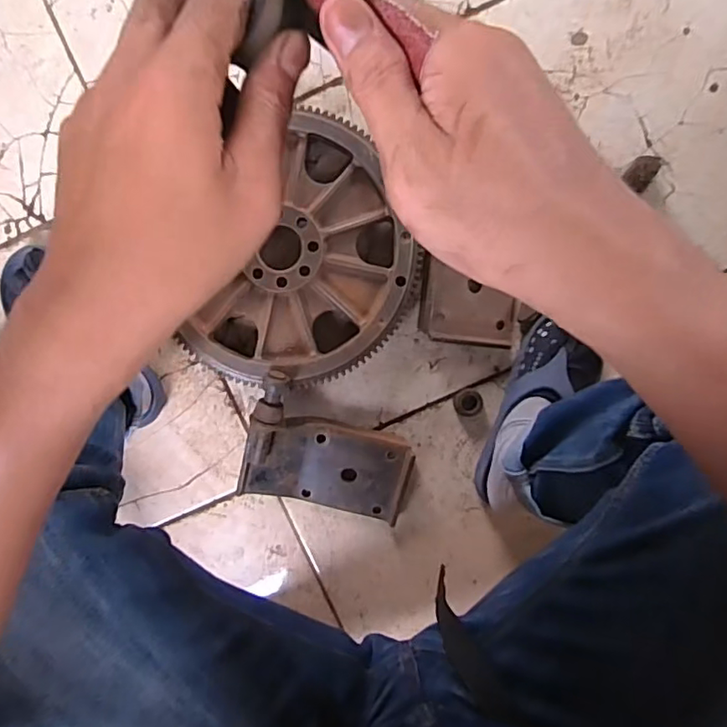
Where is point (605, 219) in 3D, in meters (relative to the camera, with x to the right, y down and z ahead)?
(0.074, -0.044, 0.179)

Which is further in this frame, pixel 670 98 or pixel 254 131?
pixel 670 98

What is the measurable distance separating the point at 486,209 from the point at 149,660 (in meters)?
0.269

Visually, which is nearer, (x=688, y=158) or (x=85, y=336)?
(x=85, y=336)

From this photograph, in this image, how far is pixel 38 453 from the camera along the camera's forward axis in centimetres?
17.9

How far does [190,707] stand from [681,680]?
275 mm

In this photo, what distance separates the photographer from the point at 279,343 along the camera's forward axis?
662 mm

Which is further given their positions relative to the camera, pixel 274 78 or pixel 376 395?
pixel 376 395

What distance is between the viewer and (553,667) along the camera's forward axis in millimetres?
379

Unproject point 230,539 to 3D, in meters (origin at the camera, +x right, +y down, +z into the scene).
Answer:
(-0.173, 0.228, 0.706)

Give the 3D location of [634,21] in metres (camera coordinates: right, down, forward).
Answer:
(0.314, -0.400, 0.686)

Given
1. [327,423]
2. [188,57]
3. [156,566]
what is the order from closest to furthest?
[188,57]
[156,566]
[327,423]

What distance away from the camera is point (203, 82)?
0.170 meters

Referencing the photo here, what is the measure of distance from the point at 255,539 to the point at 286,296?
31.5 cm

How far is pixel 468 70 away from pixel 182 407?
1.981ft

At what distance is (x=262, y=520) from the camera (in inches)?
27.87

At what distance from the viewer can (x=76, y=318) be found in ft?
0.566

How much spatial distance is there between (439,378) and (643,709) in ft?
1.355

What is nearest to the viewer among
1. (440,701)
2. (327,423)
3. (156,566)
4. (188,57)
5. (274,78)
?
(188,57)

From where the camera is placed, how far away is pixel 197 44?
0.557ft

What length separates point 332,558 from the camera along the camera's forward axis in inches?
28.09

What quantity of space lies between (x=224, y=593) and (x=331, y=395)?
0.353 m

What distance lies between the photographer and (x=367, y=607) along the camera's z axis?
71.6 centimetres
